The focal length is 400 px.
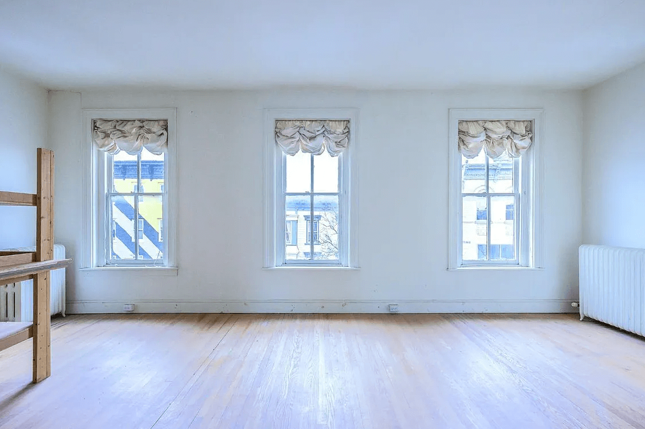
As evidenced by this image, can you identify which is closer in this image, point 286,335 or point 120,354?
point 120,354

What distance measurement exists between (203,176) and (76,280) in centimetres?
208

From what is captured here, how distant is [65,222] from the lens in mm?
4896

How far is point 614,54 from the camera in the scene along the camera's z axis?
4.13 m

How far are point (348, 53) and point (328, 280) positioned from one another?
2.67 meters

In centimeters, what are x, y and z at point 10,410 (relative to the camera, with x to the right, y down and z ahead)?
(-193, 122, 235)

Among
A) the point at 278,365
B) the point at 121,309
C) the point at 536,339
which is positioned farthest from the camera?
the point at 121,309

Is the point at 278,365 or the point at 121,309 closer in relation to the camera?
the point at 278,365

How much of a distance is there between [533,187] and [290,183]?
3.10 meters

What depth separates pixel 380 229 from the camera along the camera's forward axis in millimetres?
5120

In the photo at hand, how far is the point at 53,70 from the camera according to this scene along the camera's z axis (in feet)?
13.8

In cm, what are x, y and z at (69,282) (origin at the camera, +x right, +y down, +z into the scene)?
(-322, 87, 489)

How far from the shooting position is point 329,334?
417cm

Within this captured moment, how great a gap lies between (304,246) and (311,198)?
637 mm

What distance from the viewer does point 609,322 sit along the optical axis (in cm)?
452

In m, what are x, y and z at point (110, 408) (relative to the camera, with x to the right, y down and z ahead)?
(-1.34, 1.23, 2.44)

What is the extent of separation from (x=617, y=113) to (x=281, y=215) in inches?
160

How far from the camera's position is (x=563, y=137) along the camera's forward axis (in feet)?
17.3

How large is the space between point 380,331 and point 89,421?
2828 mm

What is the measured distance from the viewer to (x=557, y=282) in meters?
5.25

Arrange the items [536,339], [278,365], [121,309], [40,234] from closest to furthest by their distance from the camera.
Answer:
[40,234]
[278,365]
[536,339]
[121,309]

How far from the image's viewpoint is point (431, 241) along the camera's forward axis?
16.9 ft
